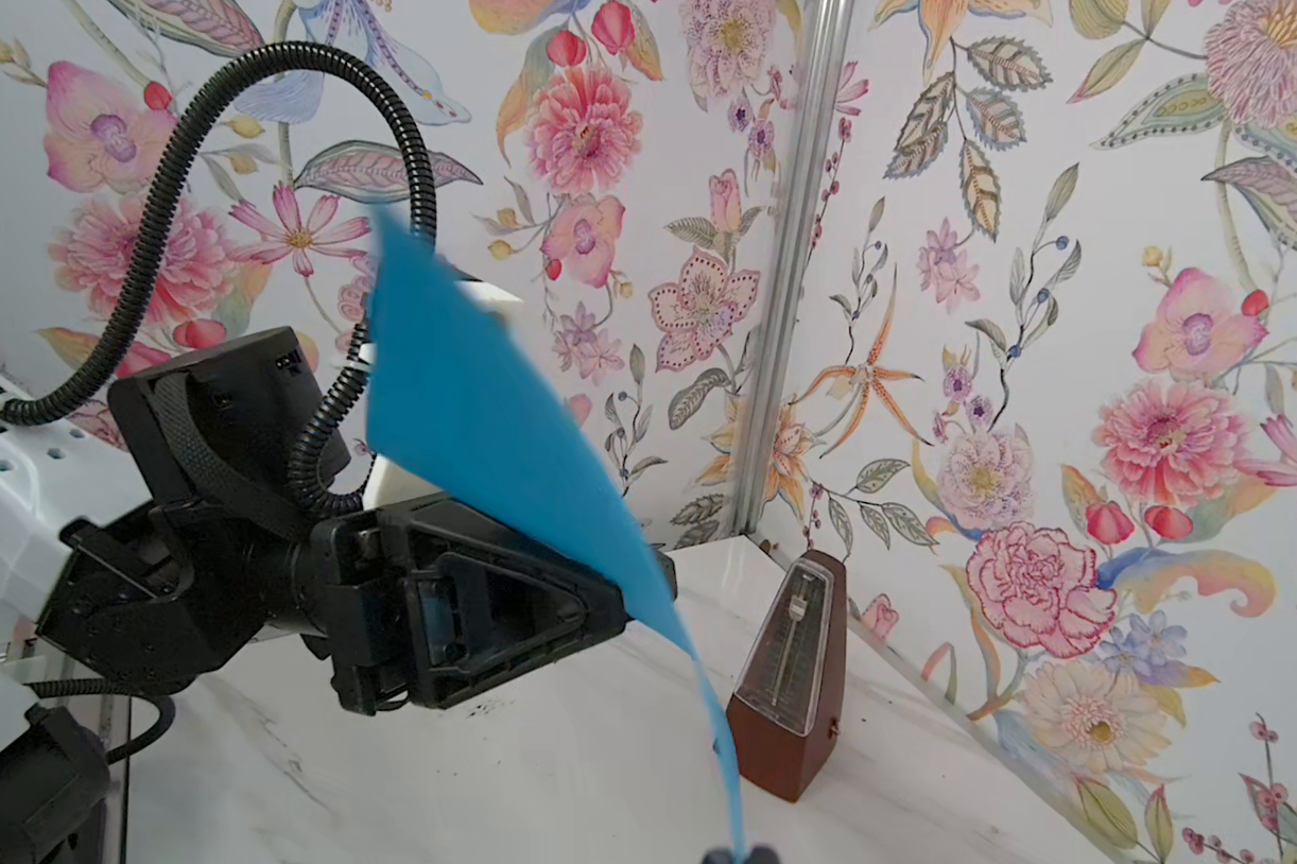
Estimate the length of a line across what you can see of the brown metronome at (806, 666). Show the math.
Physical size ≈ 19.9 cm
Opposite edges: (757, 785), (844, 575)
Apparent size = √((844 − 757)² + (785 − 575)²) = 227 px
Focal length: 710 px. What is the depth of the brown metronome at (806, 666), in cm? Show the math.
Distance from the camera = focal length × physical size / apparent size = 710 × 19.9 / 227 = 62.2 cm
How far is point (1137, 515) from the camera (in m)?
0.649
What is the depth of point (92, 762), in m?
0.423
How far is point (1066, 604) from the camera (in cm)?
71.1
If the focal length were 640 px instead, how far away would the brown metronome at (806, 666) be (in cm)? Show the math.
Distance from the camera = focal length × physical size / apparent size = 640 × 19.9 / 227 = 56.1 cm
